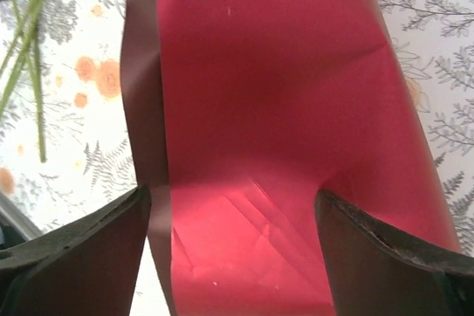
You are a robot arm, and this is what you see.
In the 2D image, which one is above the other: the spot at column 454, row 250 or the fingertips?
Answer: The fingertips appear above the spot at column 454, row 250 in the 2D image.
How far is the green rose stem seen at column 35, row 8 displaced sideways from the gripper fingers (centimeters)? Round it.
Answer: Estimate: 25 cm left.
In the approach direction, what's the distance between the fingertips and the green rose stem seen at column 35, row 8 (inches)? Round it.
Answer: 13 in.
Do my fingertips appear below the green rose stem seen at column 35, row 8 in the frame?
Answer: Yes.
